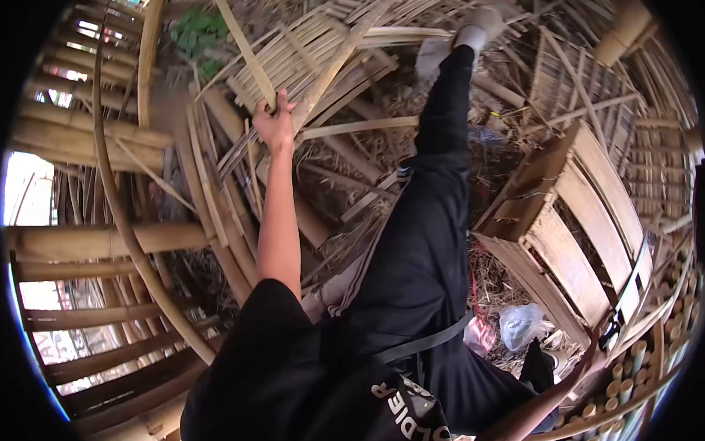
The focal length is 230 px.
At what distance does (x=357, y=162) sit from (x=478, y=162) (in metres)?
0.408

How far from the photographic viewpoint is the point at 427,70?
1.868ft

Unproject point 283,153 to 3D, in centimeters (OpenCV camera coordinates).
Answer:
(-12.3, -11.9, 38.9)

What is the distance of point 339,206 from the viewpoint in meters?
0.767

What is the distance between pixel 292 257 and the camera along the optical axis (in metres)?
0.380

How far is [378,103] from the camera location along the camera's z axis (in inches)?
27.57

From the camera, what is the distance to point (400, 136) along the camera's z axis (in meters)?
0.700

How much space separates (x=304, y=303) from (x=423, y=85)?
747mm

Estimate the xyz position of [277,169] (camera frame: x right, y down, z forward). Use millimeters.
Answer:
(-132, -89, 386)

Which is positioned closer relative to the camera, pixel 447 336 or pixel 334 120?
pixel 447 336

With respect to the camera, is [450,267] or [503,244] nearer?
[450,267]

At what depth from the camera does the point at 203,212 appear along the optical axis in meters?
0.715

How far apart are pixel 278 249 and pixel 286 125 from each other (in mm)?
222

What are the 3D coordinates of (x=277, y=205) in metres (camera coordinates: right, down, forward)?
(-0.129, -0.025, 0.381)

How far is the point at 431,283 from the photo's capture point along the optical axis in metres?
0.360

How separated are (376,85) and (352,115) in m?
0.136

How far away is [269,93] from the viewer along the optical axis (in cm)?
39.1

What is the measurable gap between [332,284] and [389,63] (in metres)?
0.720

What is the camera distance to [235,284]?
0.732 meters

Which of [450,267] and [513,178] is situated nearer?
[450,267]

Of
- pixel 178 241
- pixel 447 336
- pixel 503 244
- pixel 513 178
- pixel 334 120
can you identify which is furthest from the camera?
pixel 178 241

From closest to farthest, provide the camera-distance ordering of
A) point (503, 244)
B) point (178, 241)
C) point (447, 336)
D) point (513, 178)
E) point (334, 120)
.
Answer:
point (447, 336), point (503, 244), point (513, 178), point (334, 120), point (178, 241)

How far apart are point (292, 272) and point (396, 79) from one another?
709 millimetres
